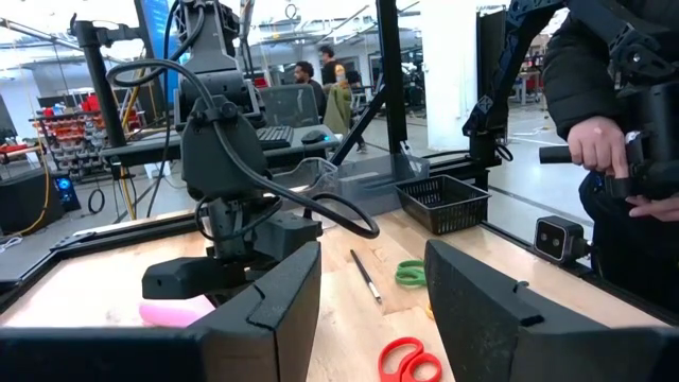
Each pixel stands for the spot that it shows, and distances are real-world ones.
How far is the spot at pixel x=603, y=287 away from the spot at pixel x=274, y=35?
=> 4.12 m
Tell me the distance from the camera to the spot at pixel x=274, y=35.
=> 3.88 m
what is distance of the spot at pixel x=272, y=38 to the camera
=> 3.86 m
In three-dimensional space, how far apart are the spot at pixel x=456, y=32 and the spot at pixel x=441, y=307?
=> 4.02 m
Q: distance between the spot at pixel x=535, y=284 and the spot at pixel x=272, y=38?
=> 4.06 m
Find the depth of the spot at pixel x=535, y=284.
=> 0.39 m
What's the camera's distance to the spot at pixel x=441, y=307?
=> 0.09 m
